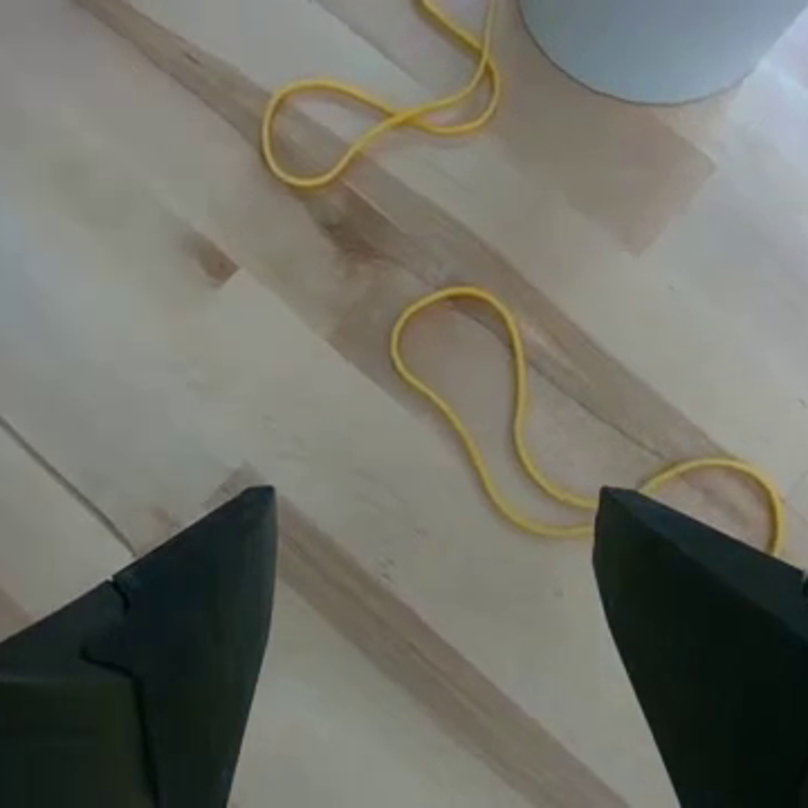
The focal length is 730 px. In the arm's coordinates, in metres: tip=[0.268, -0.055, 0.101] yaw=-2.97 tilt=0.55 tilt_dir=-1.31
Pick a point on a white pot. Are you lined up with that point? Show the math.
White pot: pixel (660, 52)
Going straight down, the gripper lands at: (436, 535)
Gap right in the image ≈ 0.067 m
Gap up in the image ≈ 0.143 m
Image right, in the arm's axes = (cos(yaw), sin(yaw)) = (cos(-2.97), sin(-2.97)) = (-0.985, -0.171)
Image up, in the arm's axes = (-sin(yaw), cos(yaw)) = (0.171, -0.985)
Move = gap right · image right + gap up · image up = 0.067 · (-0.985, -0.171) + 0.143 · (0.171, -0.985) = (-0.042, -0.152) m
New position = tip + move = (0.268, -0.055) + (-0.042, -0.152) = (0.226, -0.207) m
Distance to move = √((-0.042)² + (-0.152)²) = 0.158 m
Lined up (within 0.02 m)? 0.158 ≥ 0.02, so no
